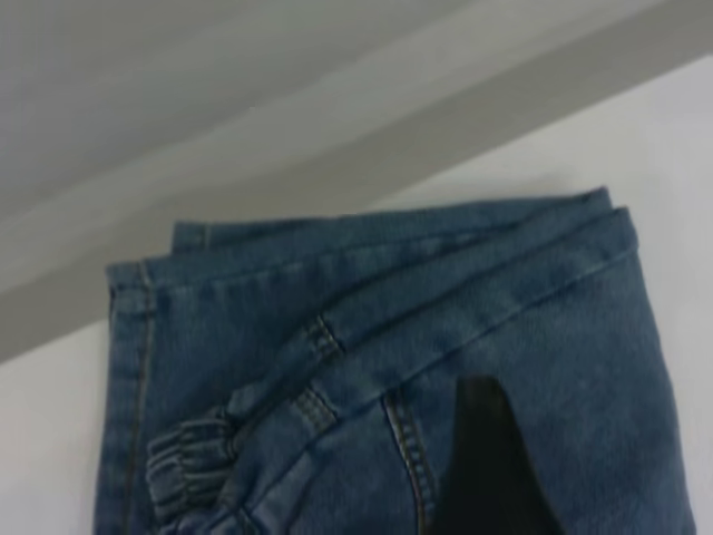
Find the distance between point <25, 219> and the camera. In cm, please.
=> 34.3 centimetres
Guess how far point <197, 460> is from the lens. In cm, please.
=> 33.3 centimetres
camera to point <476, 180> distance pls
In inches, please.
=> 14.7 inches
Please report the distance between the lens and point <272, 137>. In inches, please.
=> 14.6 inches
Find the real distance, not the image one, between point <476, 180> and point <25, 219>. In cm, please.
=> 23.3 centimetres
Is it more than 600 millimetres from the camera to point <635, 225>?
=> nope
